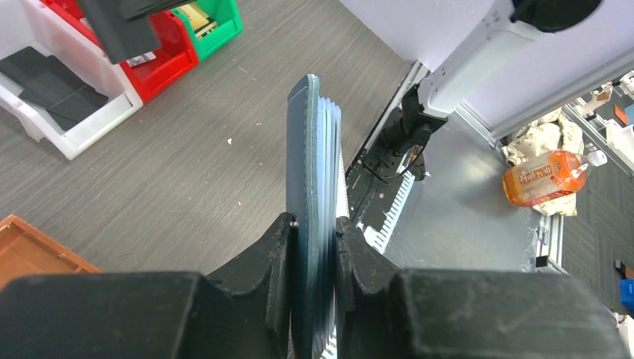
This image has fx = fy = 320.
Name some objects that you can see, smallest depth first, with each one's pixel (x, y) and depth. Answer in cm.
1. blue object: [314, 121]; 11.5 cm
2. brown tray: [25, 250]; 35.7 cm
3. white plastic bin: [23, 23]; 41.9 cm
4. red plastic bin: [176, 56]; 48.8 cm
5. green plastic bin: [211, 48]; 53.7 cm
6. orange bottle: [552, 175]; 70.8 cm
7. beige cloth: [552, 131]; 83.6 cm
8. white plastic bin: [620, 140]; 117.4 cm

